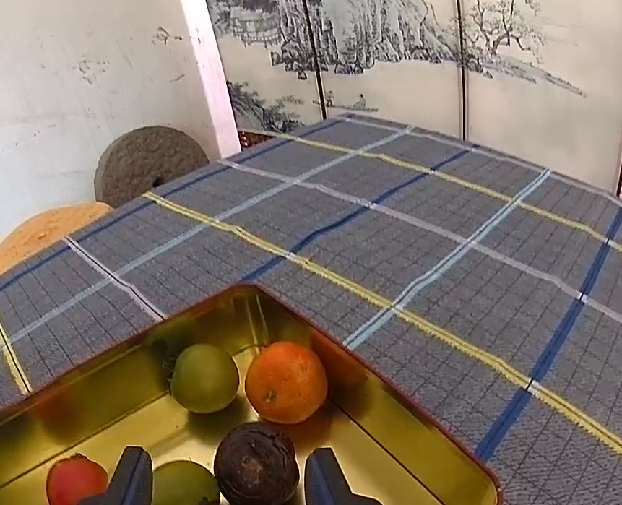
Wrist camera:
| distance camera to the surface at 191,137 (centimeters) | 178 |
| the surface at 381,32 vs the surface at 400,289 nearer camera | surface at 400,289 |
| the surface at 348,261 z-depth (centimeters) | 33 |
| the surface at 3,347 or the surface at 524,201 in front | surface at 3,347 |
